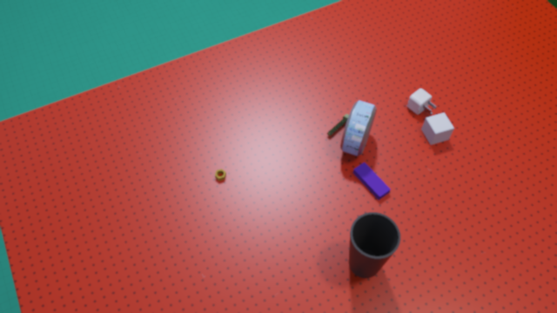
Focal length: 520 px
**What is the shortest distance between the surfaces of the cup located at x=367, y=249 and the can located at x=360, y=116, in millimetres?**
138

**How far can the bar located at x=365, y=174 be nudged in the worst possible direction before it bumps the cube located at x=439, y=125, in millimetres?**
117

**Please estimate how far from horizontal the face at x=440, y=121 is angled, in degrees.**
0

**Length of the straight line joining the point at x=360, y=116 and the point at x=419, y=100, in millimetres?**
146

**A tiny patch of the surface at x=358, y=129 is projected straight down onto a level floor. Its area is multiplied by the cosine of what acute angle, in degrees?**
38

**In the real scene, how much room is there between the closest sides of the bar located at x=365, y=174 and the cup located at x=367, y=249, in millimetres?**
83

